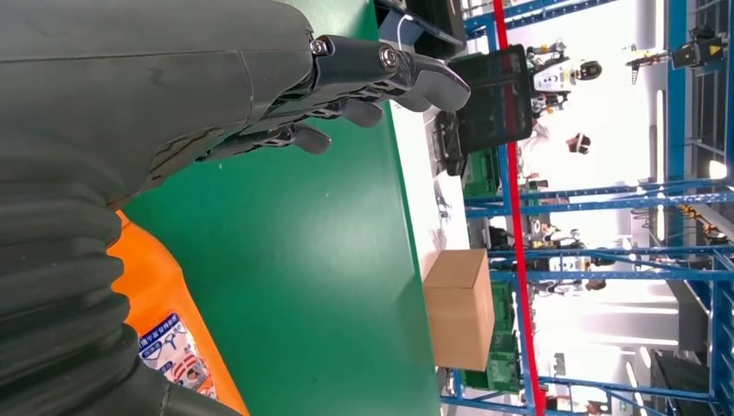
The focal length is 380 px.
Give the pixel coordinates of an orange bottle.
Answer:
[177, 333]

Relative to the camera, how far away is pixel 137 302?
0.688ft
